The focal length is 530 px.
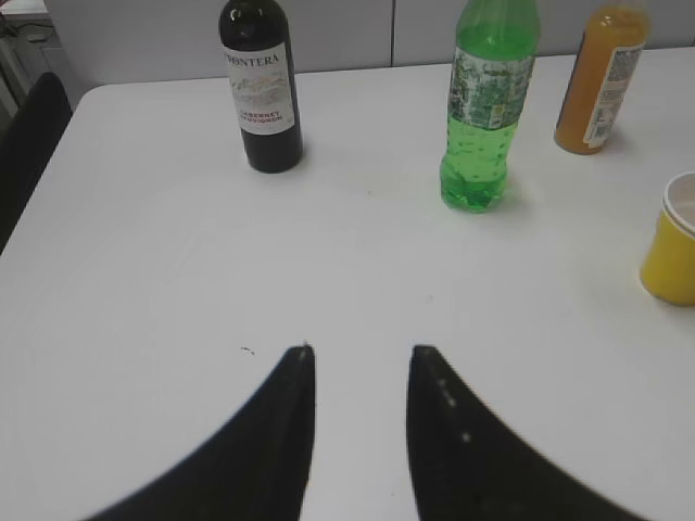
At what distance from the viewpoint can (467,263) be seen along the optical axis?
18.38 inches

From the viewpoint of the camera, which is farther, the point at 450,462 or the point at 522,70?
the point at 522,70

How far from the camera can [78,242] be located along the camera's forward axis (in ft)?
1.599

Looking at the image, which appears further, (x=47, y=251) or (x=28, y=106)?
(x=28, y=106)

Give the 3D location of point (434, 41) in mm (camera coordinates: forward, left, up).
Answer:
(690, -108, 263)

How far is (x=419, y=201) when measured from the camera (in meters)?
0.525

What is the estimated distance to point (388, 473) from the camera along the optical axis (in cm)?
34.2

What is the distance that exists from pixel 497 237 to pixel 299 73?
36.7cm

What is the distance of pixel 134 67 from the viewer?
2.229 feet

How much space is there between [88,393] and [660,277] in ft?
1.439

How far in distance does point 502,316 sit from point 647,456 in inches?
5.24

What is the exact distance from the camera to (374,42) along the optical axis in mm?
684

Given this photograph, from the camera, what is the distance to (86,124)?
0.620 metres

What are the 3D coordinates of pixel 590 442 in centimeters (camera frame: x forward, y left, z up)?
(35.4, -15.8, -13.0)

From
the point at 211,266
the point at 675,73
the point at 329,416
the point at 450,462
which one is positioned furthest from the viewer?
the point at 675,73

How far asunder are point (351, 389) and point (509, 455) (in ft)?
1.039

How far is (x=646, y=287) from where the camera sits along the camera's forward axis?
442mm

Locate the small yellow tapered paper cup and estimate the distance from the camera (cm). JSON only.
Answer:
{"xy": [671, 244], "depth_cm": 39.7}
